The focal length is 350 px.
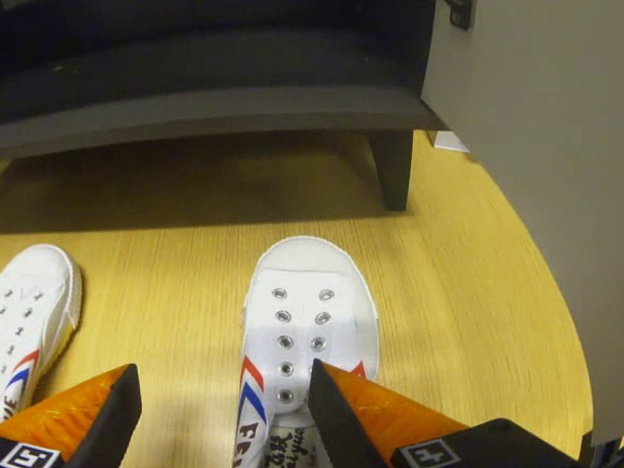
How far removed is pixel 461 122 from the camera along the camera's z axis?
0.567ft

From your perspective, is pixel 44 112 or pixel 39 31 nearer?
pixel 44 112

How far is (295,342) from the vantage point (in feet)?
0.589

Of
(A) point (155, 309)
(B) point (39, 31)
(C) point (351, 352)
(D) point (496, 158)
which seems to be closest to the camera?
(D) point (496, 158)

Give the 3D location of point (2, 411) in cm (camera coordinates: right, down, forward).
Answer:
(-15.7, 11.6, 10.5)

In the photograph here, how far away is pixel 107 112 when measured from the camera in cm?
19.3

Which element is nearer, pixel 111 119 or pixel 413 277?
pixel 111 119

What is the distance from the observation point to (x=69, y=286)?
0.193 meters

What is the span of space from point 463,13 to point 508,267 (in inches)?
9.10

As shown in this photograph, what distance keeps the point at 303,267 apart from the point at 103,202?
0.208 metres

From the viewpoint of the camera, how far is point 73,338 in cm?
19.1

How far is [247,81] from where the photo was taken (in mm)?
228

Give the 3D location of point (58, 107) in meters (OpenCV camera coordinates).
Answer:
(-0.193, -0.117, 0.200)

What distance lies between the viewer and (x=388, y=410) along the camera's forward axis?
0.353 ft

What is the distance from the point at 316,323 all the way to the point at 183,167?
0.757 ft

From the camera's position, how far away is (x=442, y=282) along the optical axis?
25.8cm

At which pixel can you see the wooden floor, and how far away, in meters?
(178, 264), 0.247 meters

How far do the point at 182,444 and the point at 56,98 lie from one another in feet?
1.039
